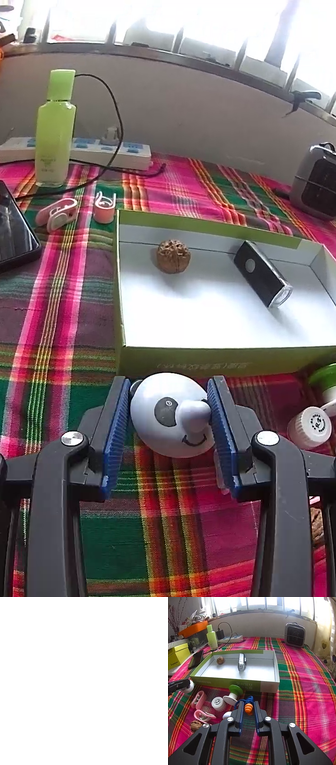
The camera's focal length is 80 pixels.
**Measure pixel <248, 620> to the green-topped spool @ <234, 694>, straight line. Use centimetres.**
Approximately 60.5 cm

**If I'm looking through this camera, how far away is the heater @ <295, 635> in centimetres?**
Approximately 32.1 cm

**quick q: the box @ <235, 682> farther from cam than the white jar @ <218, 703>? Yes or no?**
Yes

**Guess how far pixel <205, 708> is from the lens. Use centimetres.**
Approximately 15.2 cm

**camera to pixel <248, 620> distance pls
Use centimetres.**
Approximately 48.9 cm

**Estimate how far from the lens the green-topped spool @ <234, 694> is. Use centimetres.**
Approximately 14.9 cm

